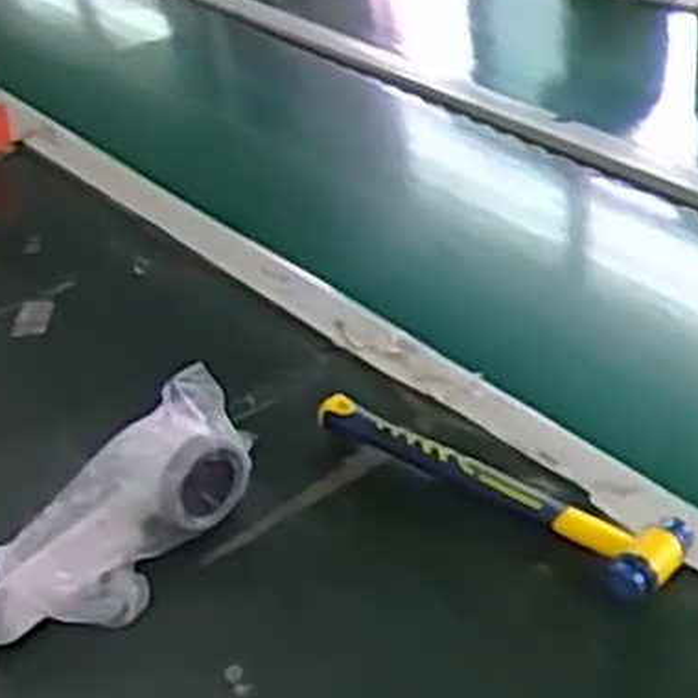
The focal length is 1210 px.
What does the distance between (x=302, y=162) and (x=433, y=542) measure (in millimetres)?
890

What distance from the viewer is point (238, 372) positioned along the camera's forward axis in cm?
84.2

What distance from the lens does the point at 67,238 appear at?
3.344 ft

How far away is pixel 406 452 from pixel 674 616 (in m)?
0.191

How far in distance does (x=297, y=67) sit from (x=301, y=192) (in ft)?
0.595

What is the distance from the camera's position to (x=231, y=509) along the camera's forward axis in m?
0.724

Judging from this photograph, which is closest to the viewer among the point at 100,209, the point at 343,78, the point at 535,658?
the point at 535,658

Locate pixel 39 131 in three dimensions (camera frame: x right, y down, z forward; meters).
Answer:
(-0.294, -0.206, 1.182)

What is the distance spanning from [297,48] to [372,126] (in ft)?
0.410

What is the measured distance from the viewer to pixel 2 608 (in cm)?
63.2

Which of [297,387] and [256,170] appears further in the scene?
[256,170]

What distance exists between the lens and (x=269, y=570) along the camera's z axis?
684mm

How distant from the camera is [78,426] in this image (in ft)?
2.753

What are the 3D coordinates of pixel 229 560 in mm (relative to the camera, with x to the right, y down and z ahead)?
(-69, 122, 696)

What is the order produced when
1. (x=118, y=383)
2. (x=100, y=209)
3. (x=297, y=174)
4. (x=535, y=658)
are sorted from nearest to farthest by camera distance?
(x=535, y=658) < (x=118, y=383) < (x=100, y=209) < (x=297, y=174)

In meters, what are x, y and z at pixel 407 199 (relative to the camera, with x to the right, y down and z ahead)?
(0.071, -0.179, 1.464)

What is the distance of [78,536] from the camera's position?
2.159 feet

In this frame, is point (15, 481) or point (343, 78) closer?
point (15, 481)

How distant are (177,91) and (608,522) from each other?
1.027 metres

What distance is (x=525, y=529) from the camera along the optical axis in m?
0.670

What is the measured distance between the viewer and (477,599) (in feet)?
2.084

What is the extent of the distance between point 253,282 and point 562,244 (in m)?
1.035

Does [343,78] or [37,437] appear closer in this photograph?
[37,437]
